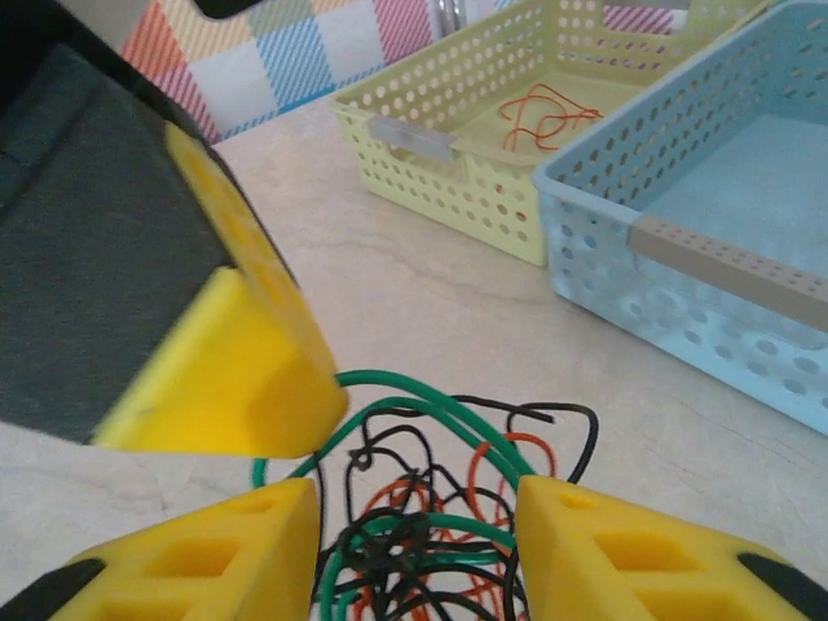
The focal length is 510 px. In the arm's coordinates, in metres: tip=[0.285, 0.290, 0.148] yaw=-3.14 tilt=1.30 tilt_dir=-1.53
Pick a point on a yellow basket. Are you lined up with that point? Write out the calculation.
Yellow basket: pixel (441, 161)
Where the gripper would land if lowered vertically: below the picture
Offset right in the picture: about 0.010 m
Offset up in the picture: about 0.257 m
Picture right, in the arm's axes = (cos(yaw), sin(yaw)) = (cos(-3.14), sin(-3.14)) = (-1.000, -0.002)
Picture up, in the arm's axes = (-sin(yaw), cos(yaw)) = (0.002, -1.000)
Move = offset right * picture right + offset up * picture up = 0.010 * (-1.000, -0.002) + 0.257 * (0.002, -1.000) = (-0.009, -0.257) m
Goal = tip + move = (0.285, 0.290) + (-0.009, -0.257) = (0.276, 0.033) m
Distance to move = sqrt((-0.009)^2 + (-0.257)^2) = 0.257 m
Lined up (within 0.02 m)? 0.257 >= 0.02, so no
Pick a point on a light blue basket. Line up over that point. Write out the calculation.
Light blue basket: pixel (686, 210)
Where the gripper would land if lowered vertically: below the picture
Offset right in the picture: about 0.168 m
Offset up in the picture: about 0.254 m
Picture right, in the arm's axes = (cos(yaw), sin(yaw)) = (cos(-3.14), sin(-3.14)) = (-1.000, -0.002)
Picture up, in the arm's axes = (-sin(yaw), cos(yaw)) = (0.002, -1.000)
Move = offset right * picture right + offset up * picture up = 0.168 * (-1.000, -0.002) + 0.254 * (0.002, -1.000) = (-0.167, -0.254) m
Goal = tip + move = (0.285, 0.290) + (-0.167, -0.254) = (0.118, 0.036) m
Distance to move = sqrt((-0.167)^2 + (-0.254)^2) = 0.304 m
Lined up to begin with (within 0.02 m)? 0.304 >= 0.02, so no
